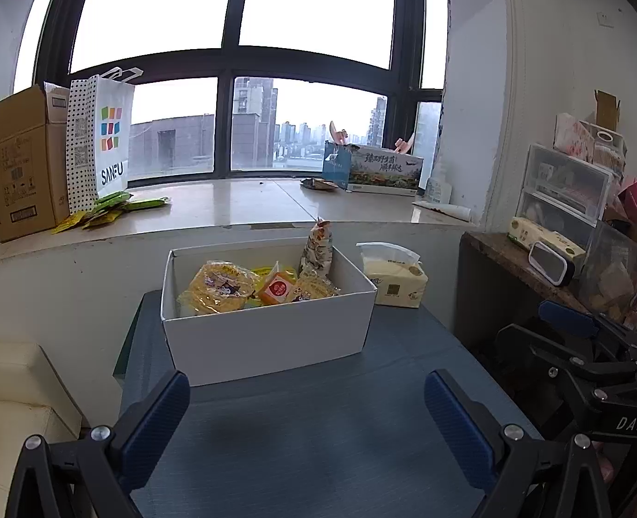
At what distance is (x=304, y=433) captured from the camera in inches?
11.75

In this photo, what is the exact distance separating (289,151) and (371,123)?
0.39m

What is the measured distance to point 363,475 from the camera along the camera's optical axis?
0.824ft

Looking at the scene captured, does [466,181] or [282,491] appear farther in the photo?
[466,181]

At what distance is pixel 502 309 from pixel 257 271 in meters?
1.13

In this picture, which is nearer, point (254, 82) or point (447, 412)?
point (447, 412)

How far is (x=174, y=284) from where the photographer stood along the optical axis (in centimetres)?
45.8

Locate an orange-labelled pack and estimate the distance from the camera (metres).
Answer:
[277, 288], 0.472 metres

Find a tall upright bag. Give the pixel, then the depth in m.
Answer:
[316,249], 0.488 m

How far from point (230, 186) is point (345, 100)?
61.0 cm

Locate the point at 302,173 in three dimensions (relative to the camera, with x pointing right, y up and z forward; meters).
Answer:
(-0.065, 0.351, 1.131)

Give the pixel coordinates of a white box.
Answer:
[267,333]

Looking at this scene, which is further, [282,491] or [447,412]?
[282,491]

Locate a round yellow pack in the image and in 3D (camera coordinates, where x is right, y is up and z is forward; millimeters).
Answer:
(218, 288), at (-131, -38, 357)

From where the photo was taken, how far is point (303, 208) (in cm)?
69.9

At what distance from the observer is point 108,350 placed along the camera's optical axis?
547mm

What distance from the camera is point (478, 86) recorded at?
0.70 meters

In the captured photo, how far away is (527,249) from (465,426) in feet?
2.82

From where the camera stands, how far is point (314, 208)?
0.71m

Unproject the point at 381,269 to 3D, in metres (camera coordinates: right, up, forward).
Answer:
(0.124, -0.020, 0.553)

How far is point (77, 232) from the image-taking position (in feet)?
1.57

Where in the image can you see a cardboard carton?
(20, 162)

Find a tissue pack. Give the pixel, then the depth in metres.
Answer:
(393, 279), 0.546 metres
